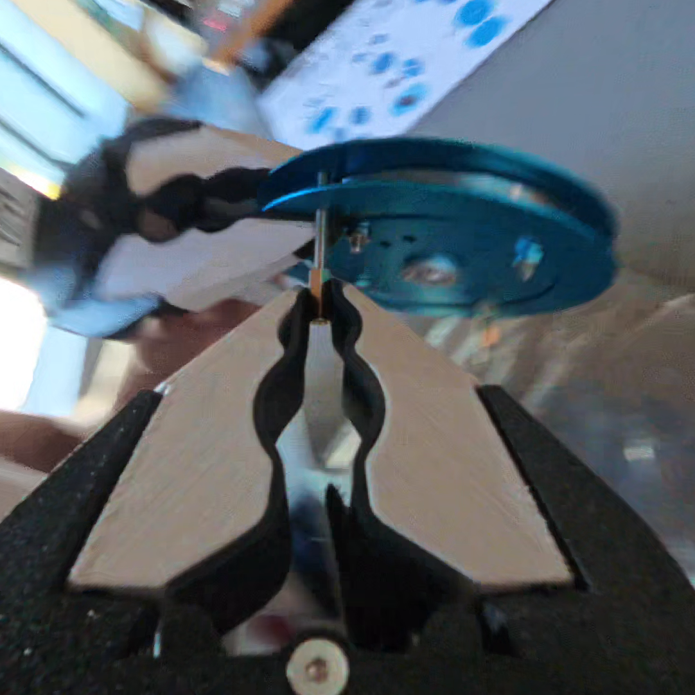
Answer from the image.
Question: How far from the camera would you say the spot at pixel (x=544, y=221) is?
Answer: About 0.132 m.

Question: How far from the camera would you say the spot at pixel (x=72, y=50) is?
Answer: About 3.984 m.

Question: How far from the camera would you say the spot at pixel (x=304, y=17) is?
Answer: About 1.317 m.

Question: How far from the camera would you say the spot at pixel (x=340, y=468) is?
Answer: About 0.307 m.

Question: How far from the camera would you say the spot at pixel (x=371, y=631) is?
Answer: About 0.246 m.

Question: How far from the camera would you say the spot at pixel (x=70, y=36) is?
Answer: About 3.927 m.

